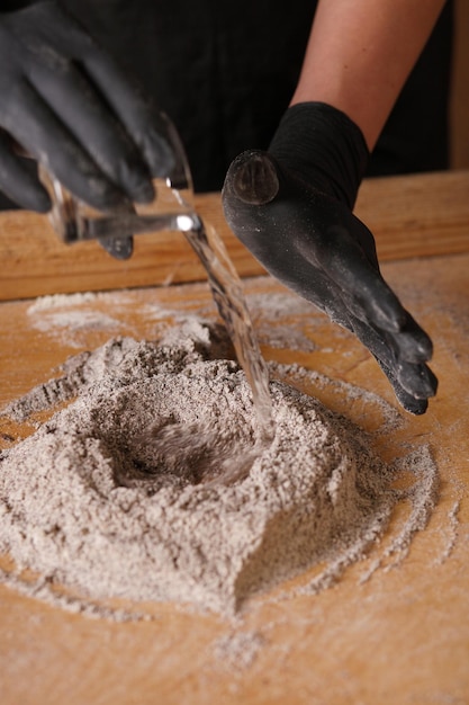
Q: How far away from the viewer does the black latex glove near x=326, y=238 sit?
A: The range from the camera to the black latex glove near x=326, y=238 is 623 mm.
